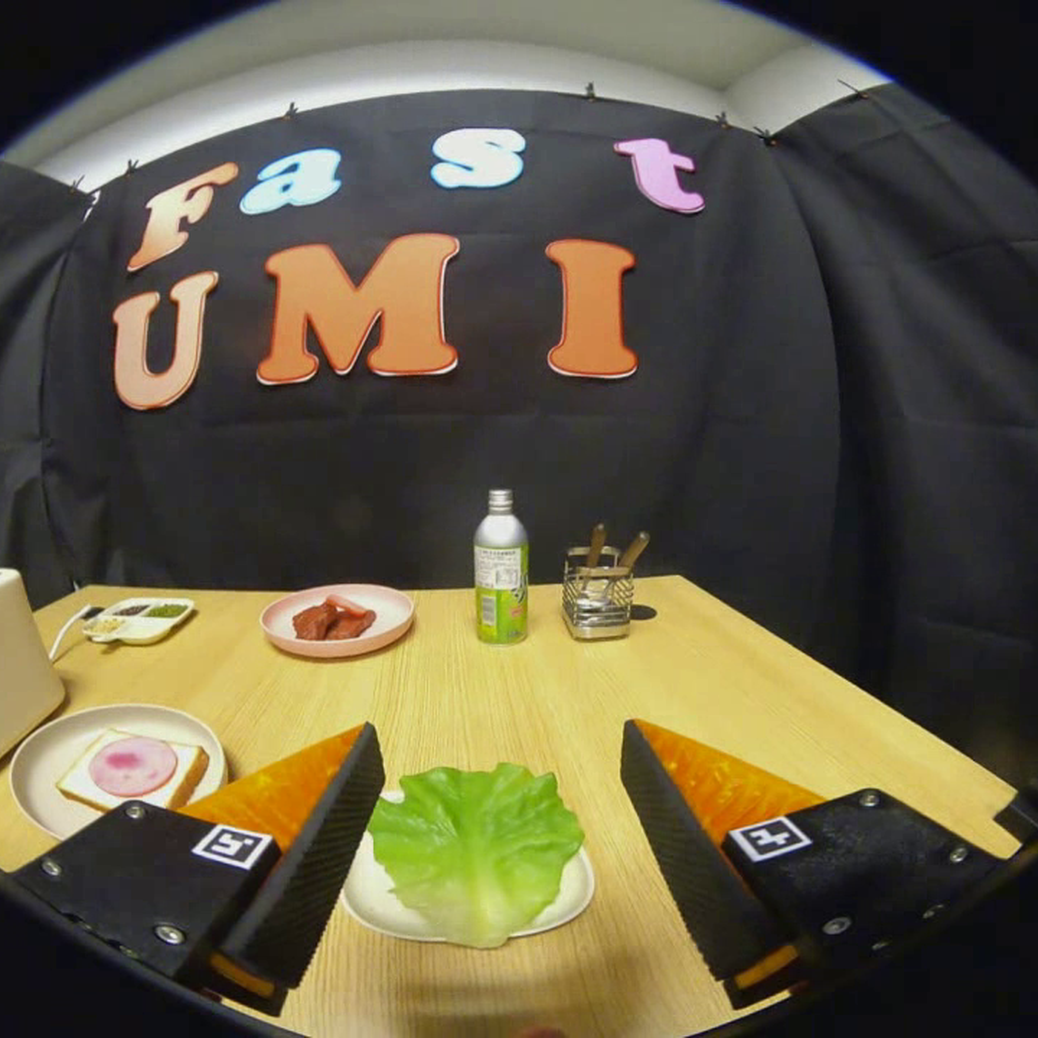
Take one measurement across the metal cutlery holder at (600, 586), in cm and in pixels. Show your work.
True span ≈ 8.5 cm
Edge pixels: (562, 593), (633, 593)
Span in pixels = 633 − 562 = 71 px
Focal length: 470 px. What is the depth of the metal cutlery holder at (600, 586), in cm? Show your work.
Distance from the camera = focal length × true span / span in pixels = 470 × 8.5 / 71 = 56.3 cm
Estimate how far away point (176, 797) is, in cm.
21.4
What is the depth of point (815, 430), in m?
0.73
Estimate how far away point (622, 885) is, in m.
0.19
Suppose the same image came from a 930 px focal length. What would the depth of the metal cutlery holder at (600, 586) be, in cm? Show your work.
Distance from the camera = focal length × true span / span in pixels = 930 × 8.5 / 71 = 111.3 cm
